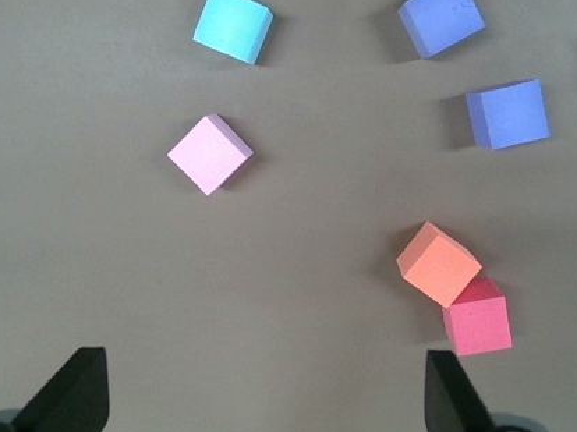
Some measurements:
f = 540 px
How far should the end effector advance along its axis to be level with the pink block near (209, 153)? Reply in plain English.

Along the tool axis, the pink block near (209, 153) sits beyond the tool tip by 0.412 metres.

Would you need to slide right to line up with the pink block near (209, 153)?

nope

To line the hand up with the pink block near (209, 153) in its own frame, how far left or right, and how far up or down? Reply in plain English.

The alignment correction needed for the pink block near (209, 153) in the end effector's frame is 0.085 metres left and 0.051 metres up.

